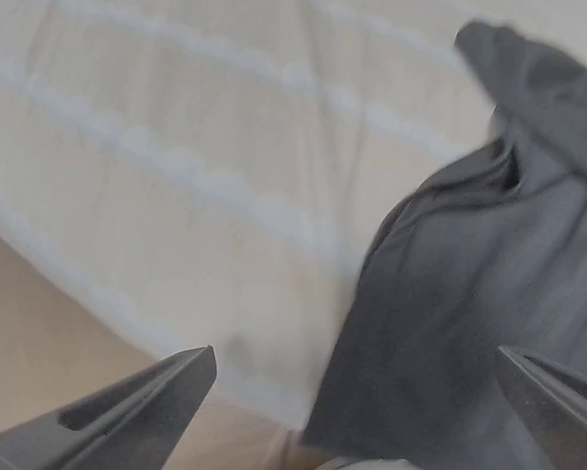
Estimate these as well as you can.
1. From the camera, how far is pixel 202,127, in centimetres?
15.3 cm
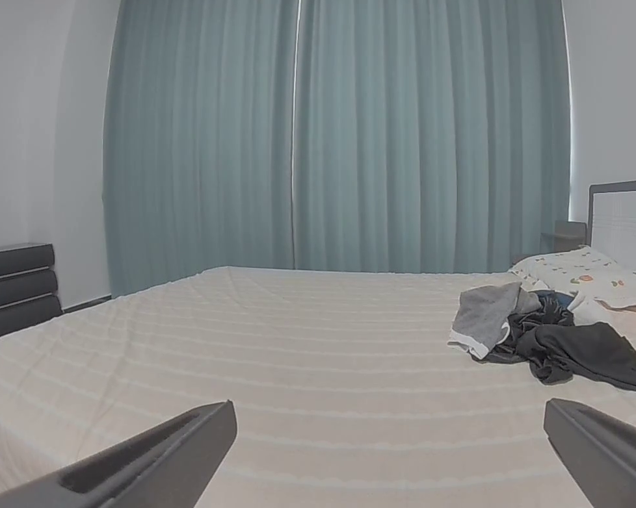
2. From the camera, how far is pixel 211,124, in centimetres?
219.8 cm
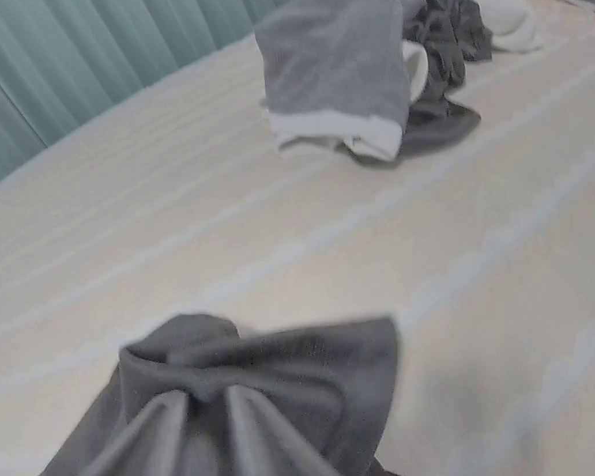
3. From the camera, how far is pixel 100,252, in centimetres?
26.4 cm
